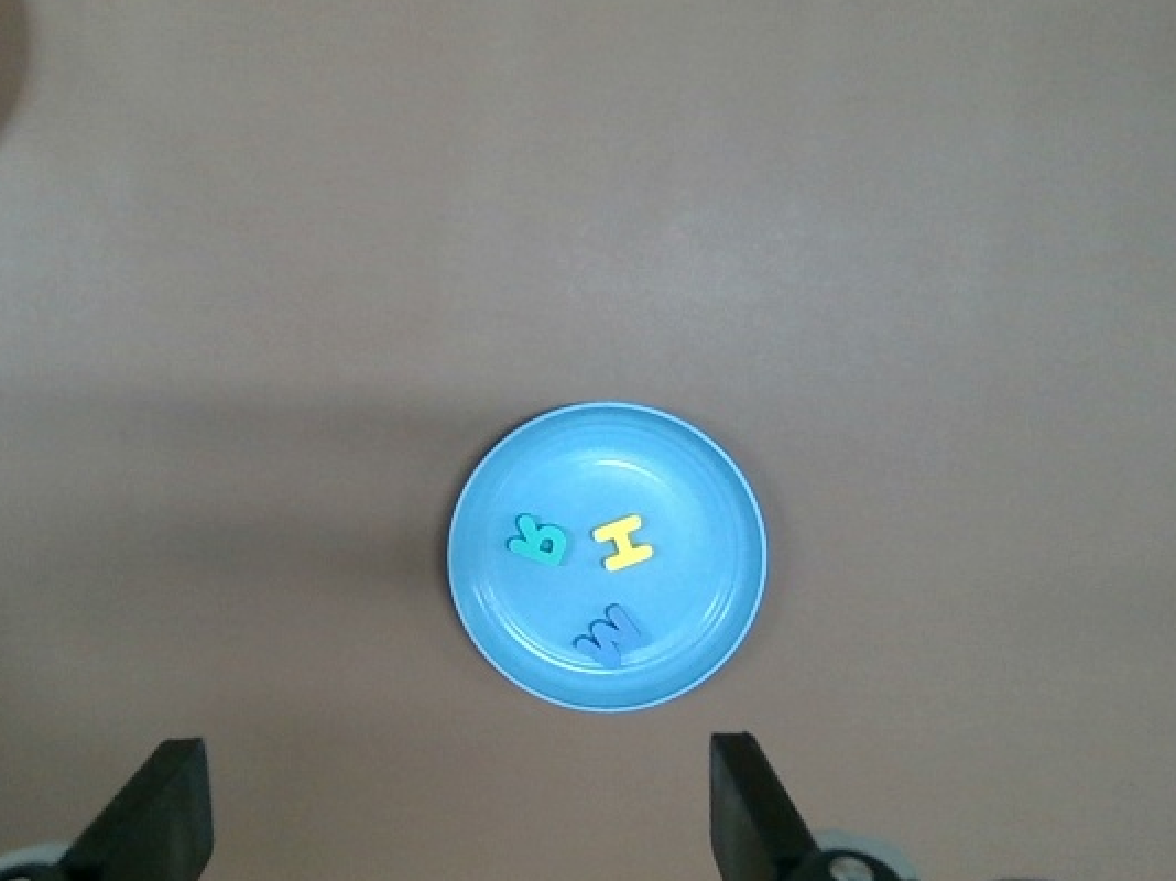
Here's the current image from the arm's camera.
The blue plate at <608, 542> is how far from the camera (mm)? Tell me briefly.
In camera coordinates, the blue plate at <608, 542> has a depth of 546 mm.
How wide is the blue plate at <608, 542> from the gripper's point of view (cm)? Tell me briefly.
The span of the blue plate at <608, 542> from edge to edge is 20 cm.
